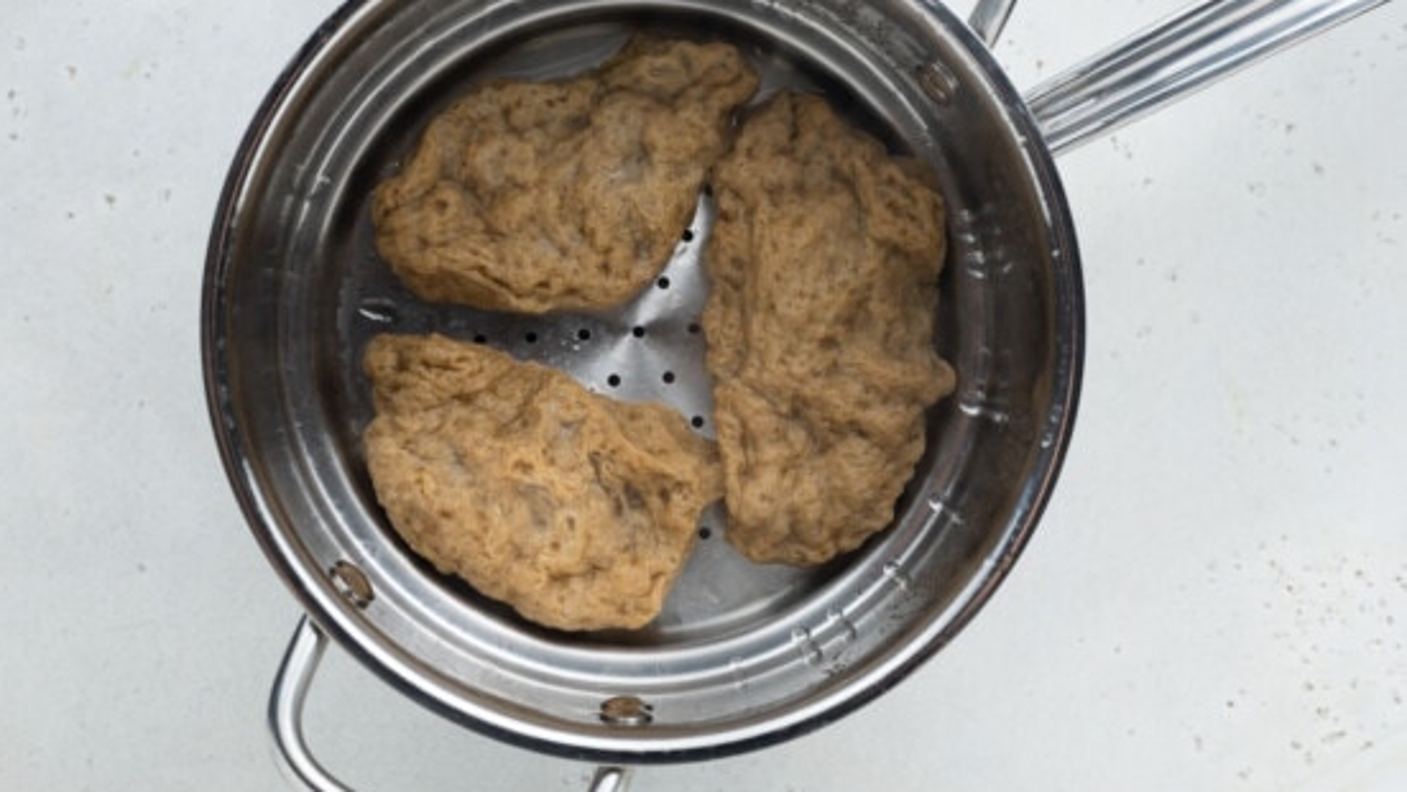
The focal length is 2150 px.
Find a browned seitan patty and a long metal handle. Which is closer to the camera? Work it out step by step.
Browned seitan patty: at (820, 330), depth ≈ 56.0 cm
Long metal handle: at (1232, 26), depth ≈ 49.9 cm
Compare the depths: 49.9 < 56.0
Closer to the camera: long metal handle
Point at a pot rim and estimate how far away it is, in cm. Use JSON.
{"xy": [325, 586], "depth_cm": 52.7}
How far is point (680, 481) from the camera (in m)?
0.56
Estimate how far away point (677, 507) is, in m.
0.56
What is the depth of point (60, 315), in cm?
61.4
